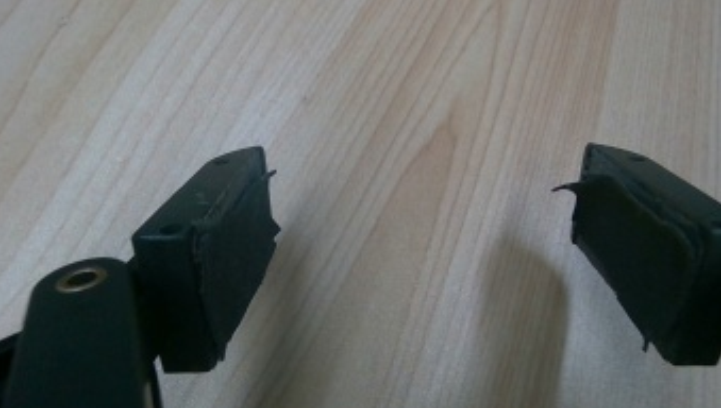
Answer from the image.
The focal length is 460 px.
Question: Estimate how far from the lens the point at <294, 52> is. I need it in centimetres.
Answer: I'd say 13.3 cm.

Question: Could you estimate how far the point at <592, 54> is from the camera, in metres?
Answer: 0.137 m from the camera.

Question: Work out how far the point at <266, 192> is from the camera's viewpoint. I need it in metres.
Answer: Depth: 0.091 m.

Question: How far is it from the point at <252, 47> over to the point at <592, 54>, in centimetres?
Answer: Around 10.3 cm.

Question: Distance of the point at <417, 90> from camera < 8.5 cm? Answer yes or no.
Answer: No

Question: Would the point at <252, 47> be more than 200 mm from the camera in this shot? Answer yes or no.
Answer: No

